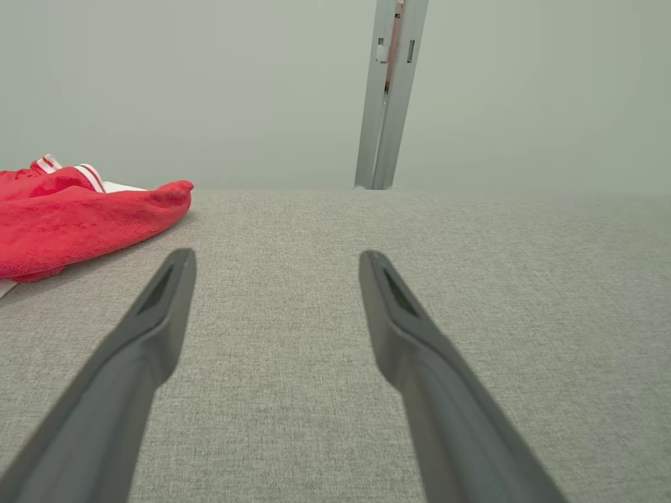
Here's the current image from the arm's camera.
Depth difference? the spot at pixel 55,99 vs. the spot at pixel 239,404.
Answer:
The difference in camera distance, the spot at pixel 55,99 minus the spot at pixel 239,404, is 0.402 m.
What's the range from the camera to the spot at pixel 165,443?
Answer:
The estimated depth of the spot at pixel 165,443 from the camera is 0.192 m.
Which of the spot at pixel 356,363 and the spot at pixel 463,121 is at the greater distance from the camera?
Answer:
Checking the spot at pixel 356,363 against the spot at pixel 463,121, the farther from the camera turns out to be the spot at pixel 463,121.
Estimate the distance that separates the spot at pixel 165,443 and the spot at pixel 55,99.
Answer:
From the spot at pixel 165,443 to the spot at pixel 55,99 it is 0.683 m.
